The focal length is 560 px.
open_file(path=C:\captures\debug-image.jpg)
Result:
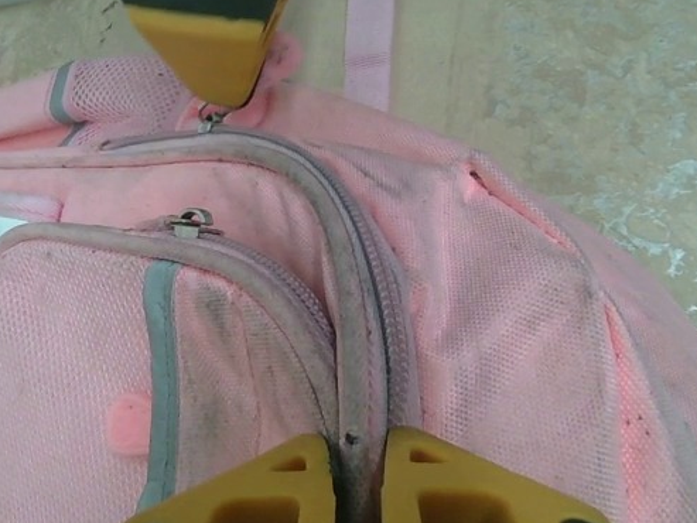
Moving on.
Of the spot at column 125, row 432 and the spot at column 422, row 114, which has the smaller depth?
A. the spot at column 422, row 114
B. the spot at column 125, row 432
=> B. the spot at column 125, row 432
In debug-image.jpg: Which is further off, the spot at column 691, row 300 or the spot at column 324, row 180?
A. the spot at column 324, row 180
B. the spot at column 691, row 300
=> B. the spot at column 691, row 300
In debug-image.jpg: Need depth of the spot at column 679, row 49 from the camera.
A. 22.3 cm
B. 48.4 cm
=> A. 22.3 cm
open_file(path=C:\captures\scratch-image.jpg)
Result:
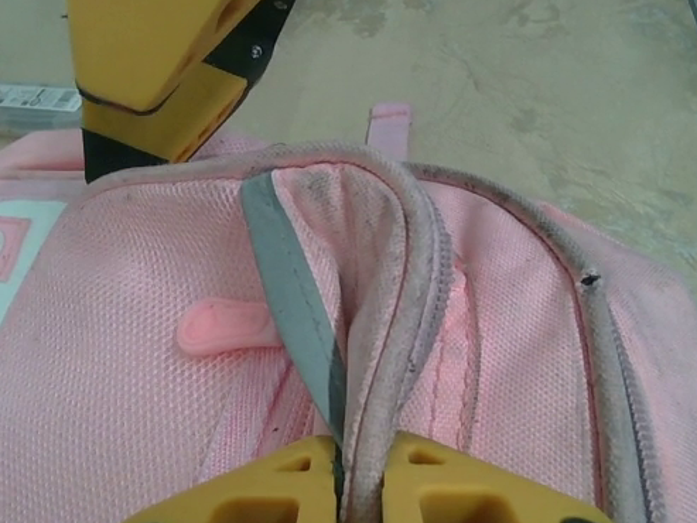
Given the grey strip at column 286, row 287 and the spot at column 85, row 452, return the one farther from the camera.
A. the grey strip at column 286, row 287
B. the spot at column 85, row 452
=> B. the spot at column 85, row 452
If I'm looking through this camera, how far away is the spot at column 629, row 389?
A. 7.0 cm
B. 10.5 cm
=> B. 10.5 cm
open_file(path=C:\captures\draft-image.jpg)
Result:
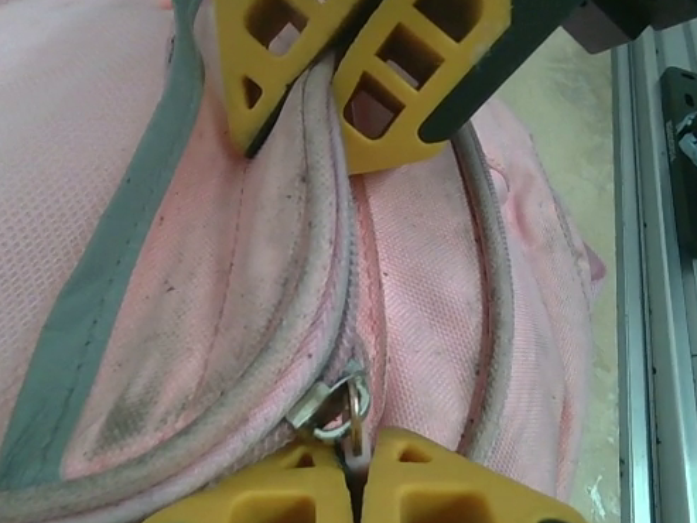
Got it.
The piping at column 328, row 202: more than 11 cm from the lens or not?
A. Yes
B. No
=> B. No
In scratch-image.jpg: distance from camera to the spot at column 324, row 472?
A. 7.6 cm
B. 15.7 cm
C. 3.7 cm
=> A. 7.6 cm
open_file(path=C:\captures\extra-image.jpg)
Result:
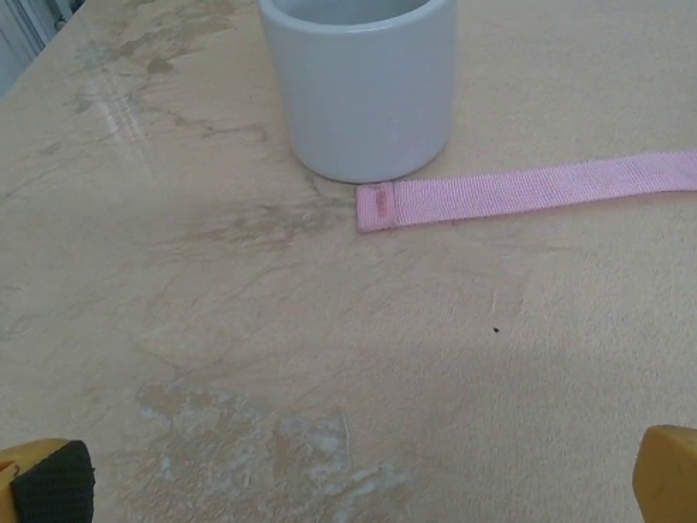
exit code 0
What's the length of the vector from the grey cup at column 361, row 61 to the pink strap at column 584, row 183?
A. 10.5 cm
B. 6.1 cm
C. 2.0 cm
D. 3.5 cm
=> A. 10.5 cm
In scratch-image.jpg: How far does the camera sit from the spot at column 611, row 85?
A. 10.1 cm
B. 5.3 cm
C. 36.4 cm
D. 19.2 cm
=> C. 36.4 cm
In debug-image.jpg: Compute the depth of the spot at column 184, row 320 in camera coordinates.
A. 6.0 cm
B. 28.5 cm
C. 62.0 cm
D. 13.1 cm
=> D. 13.1 cm
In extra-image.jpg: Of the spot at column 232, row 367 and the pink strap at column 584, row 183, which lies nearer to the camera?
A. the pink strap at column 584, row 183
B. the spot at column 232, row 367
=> B. the spot at column 232, row 367
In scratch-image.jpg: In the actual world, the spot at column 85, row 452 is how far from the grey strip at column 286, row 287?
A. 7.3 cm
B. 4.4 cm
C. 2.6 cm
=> A. 7.3 cm
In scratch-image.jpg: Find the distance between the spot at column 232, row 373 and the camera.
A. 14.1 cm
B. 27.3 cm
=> A. 14.1 cm
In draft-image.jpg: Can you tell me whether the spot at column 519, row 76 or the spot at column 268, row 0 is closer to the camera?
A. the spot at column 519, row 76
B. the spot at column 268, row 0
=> B. the spot at column 268, row 0
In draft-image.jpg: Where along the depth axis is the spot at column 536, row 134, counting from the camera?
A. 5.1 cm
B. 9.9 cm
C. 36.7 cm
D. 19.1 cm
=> C. 36.7 cm
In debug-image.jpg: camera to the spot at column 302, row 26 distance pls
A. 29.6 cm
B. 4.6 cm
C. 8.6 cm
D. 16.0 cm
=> A. 29.6 cm
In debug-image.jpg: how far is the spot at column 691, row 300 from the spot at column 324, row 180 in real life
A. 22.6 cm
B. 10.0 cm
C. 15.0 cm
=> C. 15.0 cm
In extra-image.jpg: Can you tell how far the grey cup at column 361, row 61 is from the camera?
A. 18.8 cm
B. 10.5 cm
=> A. 18.8 cm
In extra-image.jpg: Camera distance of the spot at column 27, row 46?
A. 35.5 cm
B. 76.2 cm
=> A. 35.5 cm
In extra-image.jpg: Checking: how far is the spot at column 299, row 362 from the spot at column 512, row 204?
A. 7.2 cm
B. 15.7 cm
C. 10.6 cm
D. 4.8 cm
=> C. 10.6 cm
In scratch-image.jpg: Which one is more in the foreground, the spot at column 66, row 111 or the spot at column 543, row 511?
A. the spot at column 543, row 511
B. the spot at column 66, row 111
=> A. the spot at column 543, row 511
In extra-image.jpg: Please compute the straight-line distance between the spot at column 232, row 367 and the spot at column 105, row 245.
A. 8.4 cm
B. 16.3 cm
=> A. 8.4 cm
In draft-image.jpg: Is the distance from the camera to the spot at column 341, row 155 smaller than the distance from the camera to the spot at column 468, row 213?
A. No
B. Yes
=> B. Yes
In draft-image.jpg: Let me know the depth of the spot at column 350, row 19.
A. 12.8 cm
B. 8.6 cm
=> B. 8.6 cm
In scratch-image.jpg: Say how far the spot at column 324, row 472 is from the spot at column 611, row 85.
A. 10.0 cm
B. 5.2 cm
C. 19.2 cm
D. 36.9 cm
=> D. 36.9 cm
